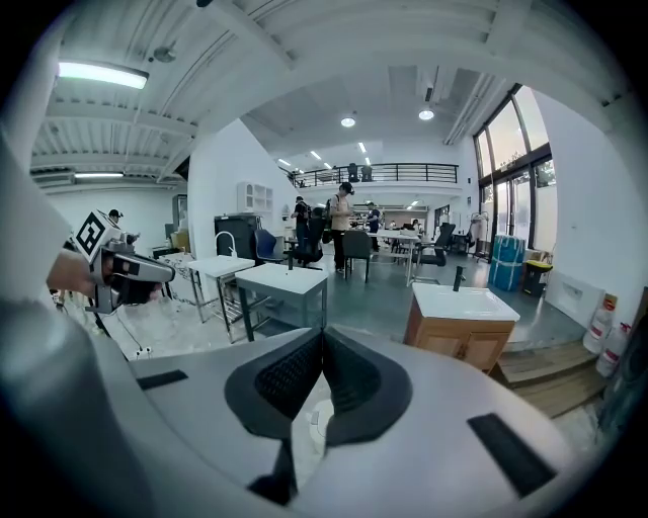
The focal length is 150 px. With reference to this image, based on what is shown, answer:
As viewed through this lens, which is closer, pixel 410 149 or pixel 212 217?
pixel 212 217

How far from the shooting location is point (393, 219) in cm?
561.2

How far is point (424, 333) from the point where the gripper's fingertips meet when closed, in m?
0.84

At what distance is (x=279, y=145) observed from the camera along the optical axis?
17.954 feet

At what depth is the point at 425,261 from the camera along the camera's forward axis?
6.217ft

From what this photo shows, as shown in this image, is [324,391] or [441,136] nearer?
[324,391]

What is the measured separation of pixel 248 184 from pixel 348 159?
4.46m

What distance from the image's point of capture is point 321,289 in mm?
1155

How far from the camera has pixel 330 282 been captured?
7.345 ft

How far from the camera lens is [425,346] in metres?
0.67

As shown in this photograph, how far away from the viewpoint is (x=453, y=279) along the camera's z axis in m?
2.22

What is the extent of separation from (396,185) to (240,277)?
5.88 metres

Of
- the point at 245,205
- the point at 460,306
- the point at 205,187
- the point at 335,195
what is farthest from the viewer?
the point at 245,205

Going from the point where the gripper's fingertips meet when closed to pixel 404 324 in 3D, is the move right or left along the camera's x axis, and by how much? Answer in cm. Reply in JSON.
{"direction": "right", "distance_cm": 72.8}

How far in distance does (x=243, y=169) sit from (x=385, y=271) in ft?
12.11

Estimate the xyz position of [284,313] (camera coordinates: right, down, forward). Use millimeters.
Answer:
(-354, 498, 1246)

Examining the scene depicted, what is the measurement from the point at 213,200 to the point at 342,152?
18.258ft

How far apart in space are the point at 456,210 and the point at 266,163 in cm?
617.5

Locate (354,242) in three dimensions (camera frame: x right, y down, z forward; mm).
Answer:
(403, -174, 2076)

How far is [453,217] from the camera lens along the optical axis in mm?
4309

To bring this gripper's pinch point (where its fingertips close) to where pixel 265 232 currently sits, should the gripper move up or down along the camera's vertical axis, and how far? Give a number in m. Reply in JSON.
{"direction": "up", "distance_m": 0.395}

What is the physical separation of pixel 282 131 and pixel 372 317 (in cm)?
690.3

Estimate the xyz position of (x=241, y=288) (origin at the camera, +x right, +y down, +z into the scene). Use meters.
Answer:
(-0.715, 0.289, 1.202)

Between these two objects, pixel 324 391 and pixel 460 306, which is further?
pixel 324 391

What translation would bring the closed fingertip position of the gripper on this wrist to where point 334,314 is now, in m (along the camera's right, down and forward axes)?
(0.097, 0.528, 1.345)

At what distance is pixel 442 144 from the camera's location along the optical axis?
4.08m

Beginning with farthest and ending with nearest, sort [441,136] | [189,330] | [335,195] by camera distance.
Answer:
[441,136]
[335,195]
[189,330]
